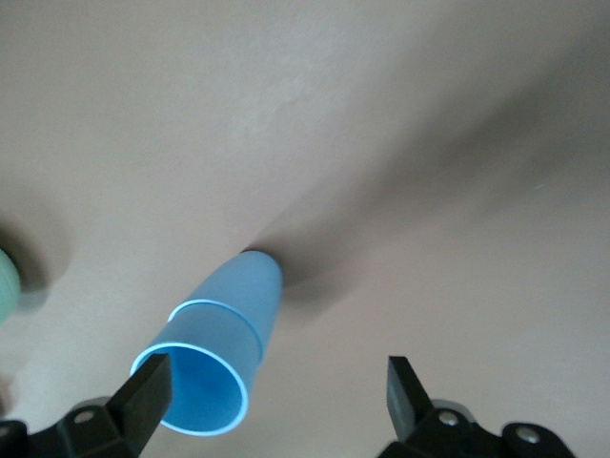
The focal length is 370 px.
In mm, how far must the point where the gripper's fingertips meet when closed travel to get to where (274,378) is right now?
291

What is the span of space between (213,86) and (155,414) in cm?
25.5

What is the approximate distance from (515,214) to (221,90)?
0.263 meters

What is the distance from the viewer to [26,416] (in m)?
0.576

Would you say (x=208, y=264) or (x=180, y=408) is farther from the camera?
(x=208, y=264)

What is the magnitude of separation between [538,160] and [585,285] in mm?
122

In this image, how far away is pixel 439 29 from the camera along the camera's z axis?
258 mm

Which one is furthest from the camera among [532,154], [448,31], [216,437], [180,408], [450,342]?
[216,437]

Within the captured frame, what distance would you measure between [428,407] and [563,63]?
0.261 m

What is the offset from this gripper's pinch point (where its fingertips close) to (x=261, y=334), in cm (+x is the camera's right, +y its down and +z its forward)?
(-2.2, 1.4, 9.8)

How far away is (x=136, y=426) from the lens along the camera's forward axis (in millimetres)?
119

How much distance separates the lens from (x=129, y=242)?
391mm

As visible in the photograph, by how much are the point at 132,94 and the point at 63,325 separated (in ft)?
1.061

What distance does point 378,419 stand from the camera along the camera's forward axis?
425mm

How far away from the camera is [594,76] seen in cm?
25.2

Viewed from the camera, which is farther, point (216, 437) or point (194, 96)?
point (216, 437)

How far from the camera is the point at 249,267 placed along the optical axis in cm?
31.7

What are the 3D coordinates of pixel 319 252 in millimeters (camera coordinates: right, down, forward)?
(12, 21, 350)

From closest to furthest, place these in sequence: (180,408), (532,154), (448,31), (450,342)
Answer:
1. (180,408)
2. (448,31)
3. (532,154)
4. (450,342)

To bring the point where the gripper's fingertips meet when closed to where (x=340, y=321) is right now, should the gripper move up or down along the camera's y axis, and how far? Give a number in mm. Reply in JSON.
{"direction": "down", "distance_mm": 33}

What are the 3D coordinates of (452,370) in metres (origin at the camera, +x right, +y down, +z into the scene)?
(0.148, 0.144, 0.376)

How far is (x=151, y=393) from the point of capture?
5.13 inches

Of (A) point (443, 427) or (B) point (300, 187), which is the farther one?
(B) point (300, 187)

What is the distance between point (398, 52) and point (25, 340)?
576 mm

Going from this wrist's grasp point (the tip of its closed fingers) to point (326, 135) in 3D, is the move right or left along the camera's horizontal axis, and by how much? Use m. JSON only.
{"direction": "right", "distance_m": 0.026}

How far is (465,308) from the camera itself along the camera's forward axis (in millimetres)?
344

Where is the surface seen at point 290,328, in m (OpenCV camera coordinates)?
(-0.018, 0.105, 0.395)
